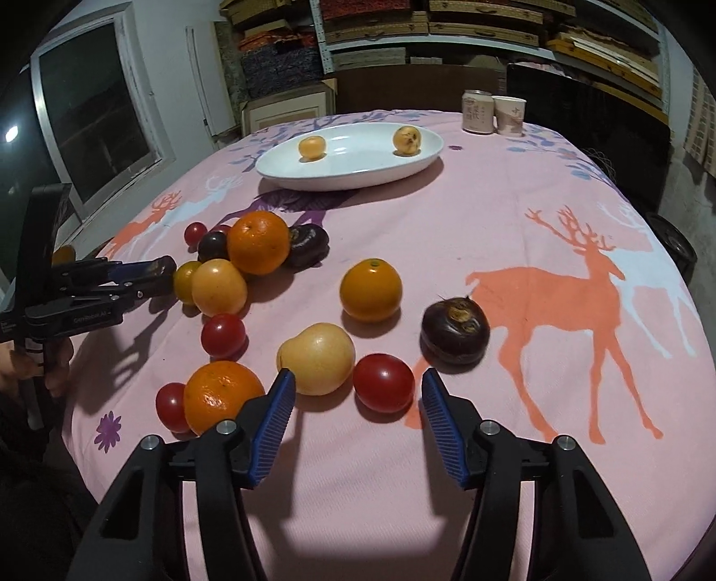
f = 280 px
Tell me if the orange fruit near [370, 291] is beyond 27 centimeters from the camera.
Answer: no
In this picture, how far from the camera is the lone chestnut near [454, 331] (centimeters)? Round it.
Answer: around 14 centimeters
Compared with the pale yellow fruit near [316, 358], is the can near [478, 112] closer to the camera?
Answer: no
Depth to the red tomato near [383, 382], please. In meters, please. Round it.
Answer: around 0.12 meters
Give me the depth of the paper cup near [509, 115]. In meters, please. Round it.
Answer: around 0.39 meters
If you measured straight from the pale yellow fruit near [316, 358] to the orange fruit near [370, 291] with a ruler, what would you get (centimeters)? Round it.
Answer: around 5 centimeters
